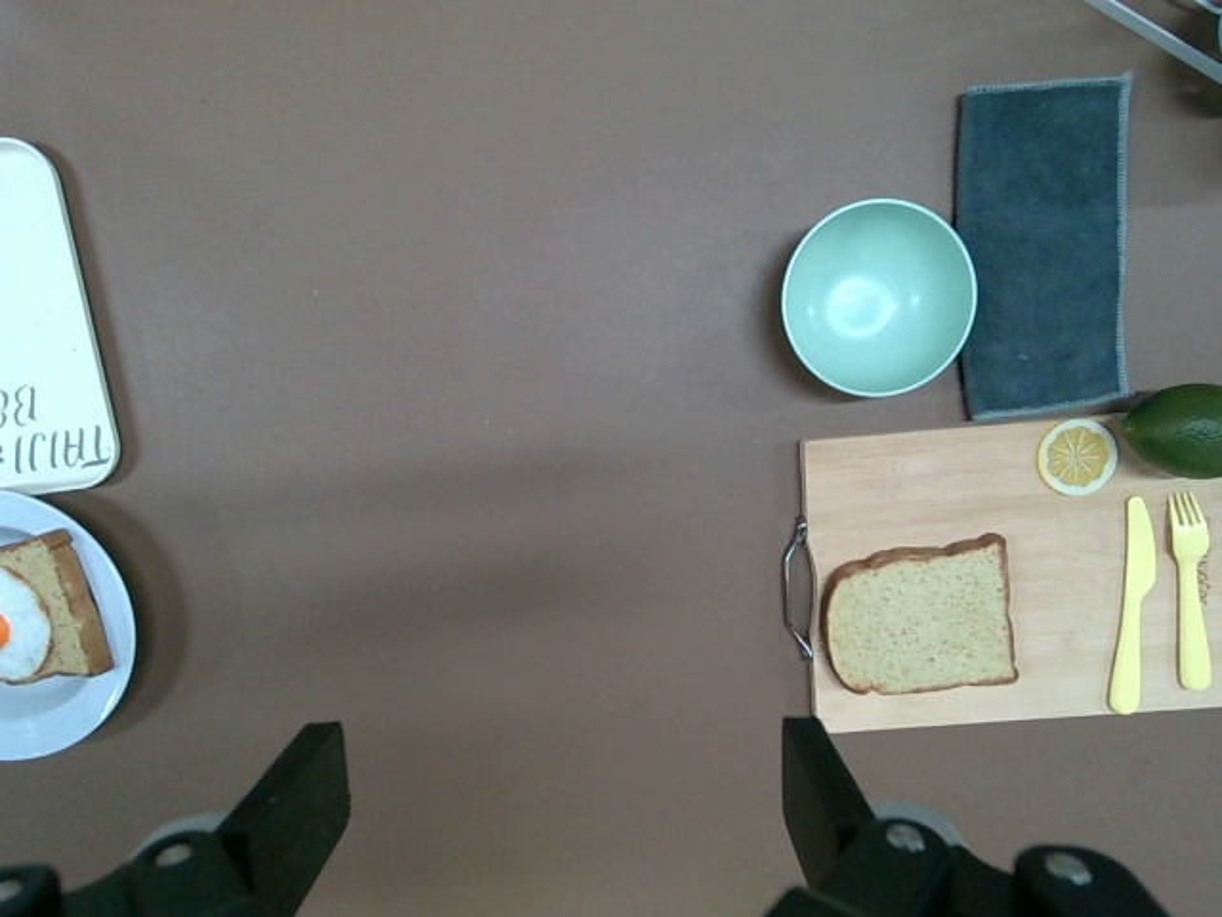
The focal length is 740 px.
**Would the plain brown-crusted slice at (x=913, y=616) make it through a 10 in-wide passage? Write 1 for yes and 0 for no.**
1

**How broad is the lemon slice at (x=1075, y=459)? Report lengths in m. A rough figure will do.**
0.06 m wide.

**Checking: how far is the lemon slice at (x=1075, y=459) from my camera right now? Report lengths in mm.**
Maybe 554 mm.

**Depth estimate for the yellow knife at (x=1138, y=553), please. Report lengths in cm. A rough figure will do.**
Estimated at 56 cm.

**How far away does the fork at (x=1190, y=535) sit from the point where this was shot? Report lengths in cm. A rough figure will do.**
It's roughly 55 cm from the lens.

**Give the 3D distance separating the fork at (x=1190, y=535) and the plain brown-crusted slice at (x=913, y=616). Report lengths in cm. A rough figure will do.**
Best guess: 22 cm.

